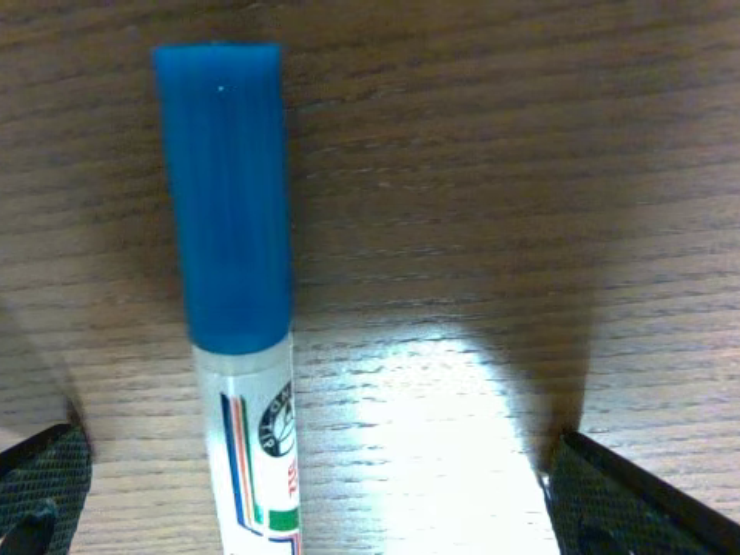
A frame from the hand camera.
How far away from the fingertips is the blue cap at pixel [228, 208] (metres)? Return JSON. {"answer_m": 0.055}
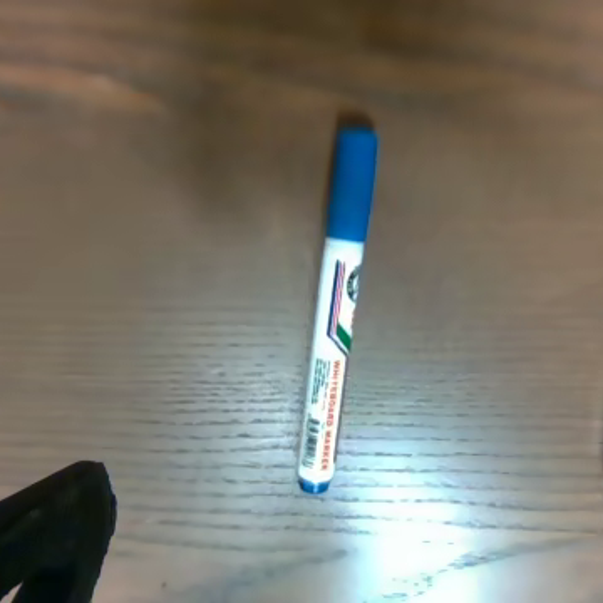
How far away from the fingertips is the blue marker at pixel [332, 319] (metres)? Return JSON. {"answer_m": 0.111}
